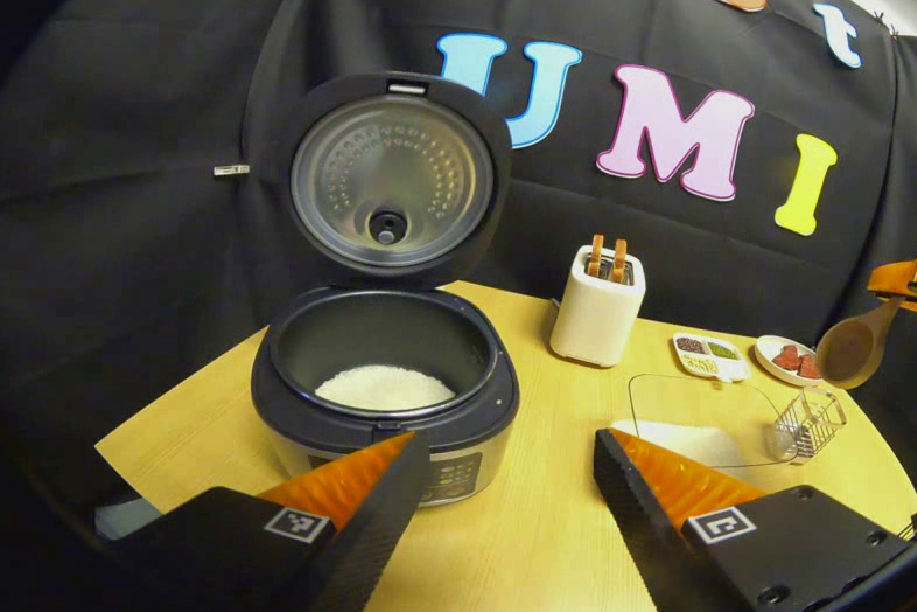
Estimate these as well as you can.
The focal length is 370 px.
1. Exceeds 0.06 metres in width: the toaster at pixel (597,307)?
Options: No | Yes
Yes
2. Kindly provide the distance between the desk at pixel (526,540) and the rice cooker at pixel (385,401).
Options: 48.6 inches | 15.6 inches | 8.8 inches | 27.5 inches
8.8 inches
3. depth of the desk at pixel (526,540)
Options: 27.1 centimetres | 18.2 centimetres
27.1 centimetres
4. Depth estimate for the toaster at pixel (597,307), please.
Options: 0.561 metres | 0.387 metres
0.561 metres
